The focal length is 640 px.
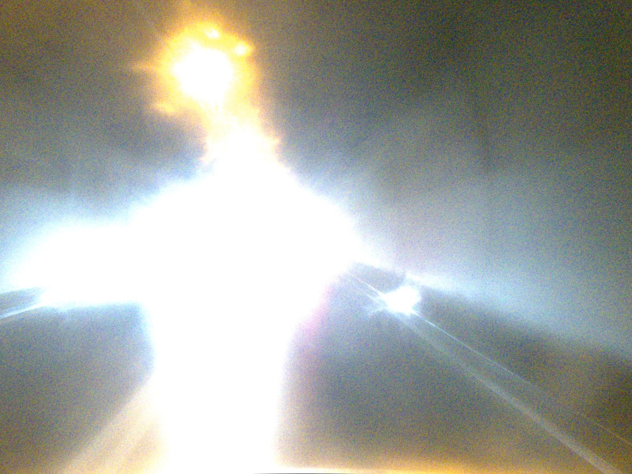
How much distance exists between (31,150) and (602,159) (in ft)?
43.4

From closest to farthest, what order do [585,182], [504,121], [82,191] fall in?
[585,182] → [504,121] → [82,191]

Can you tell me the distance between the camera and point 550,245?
382 inches

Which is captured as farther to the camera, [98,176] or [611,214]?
[98,176]

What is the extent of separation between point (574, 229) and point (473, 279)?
4.46m

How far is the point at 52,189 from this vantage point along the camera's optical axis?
17.2 m

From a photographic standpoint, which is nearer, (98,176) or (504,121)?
(504,121)

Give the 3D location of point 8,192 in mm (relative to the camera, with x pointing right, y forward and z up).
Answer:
(-7213, 14820, 985)

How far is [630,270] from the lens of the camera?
24.0 feet

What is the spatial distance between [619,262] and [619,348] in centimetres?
102

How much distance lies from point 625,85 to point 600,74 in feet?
2.32

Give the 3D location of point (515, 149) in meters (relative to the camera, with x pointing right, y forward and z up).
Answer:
(3.39, 10.91, 1.41)

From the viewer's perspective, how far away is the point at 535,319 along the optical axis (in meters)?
9.76

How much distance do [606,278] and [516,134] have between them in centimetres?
349

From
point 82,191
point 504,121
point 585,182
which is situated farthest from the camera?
point 82,191

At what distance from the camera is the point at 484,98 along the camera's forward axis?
11.9 m

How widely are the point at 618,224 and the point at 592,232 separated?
525 millimetres

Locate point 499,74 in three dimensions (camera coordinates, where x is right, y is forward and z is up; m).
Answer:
(3.09, 10.82, 2.62)

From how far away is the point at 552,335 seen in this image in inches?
351

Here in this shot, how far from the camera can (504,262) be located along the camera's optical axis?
11445mm

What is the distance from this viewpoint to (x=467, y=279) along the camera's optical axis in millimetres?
13762

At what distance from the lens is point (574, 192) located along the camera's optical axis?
348 inches
